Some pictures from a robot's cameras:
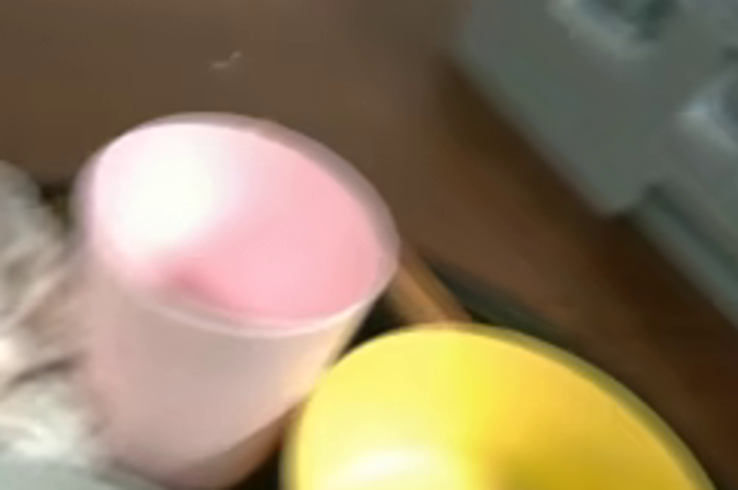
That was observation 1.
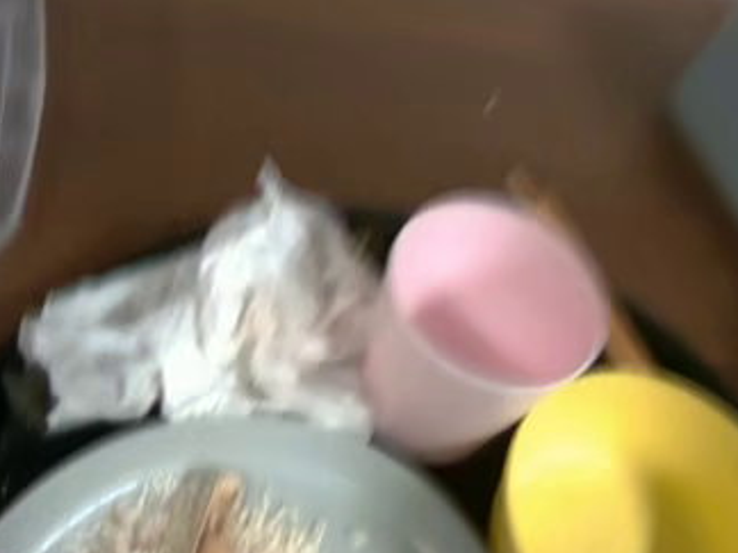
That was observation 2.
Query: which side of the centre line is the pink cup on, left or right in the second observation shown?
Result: right
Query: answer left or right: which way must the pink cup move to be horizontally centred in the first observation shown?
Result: right
